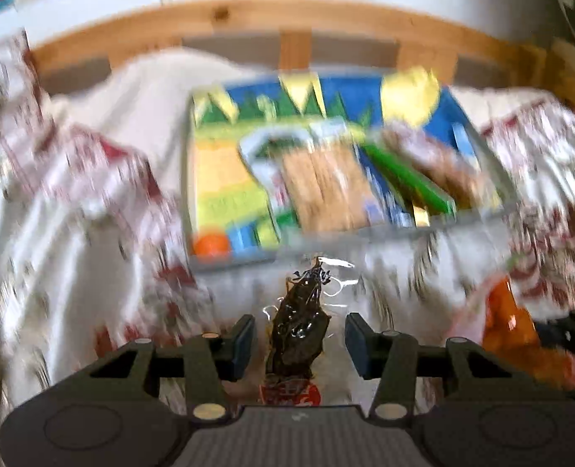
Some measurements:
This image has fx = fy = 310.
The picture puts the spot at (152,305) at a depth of 22.8cm.
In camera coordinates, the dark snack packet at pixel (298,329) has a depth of 13.6cm.
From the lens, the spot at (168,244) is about 27.4cm away.
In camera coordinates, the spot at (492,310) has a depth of 15.8cm.
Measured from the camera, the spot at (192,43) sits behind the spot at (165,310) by 14.8cm.
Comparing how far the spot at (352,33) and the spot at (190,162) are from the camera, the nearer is the spot at (190,162).
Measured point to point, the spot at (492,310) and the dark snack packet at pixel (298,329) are 12.4cm apart.
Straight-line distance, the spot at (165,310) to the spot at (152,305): 1.1cm.
